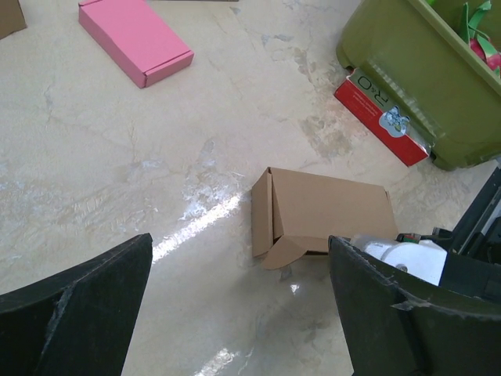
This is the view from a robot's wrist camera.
the paper box @ (x=361, y=95) forward offset from the jaw tips along the approach axis: 365 millimetres.
the cardboard @ (x=12, y=23) L-R distance from jaws: Left by 272 millimetres.
the cardboard @ (x=12, y=23) approach depth from the fingertips: 301 millimetres.
the paper box @ (x=361, y=95) horizontal side vs hand: Right.
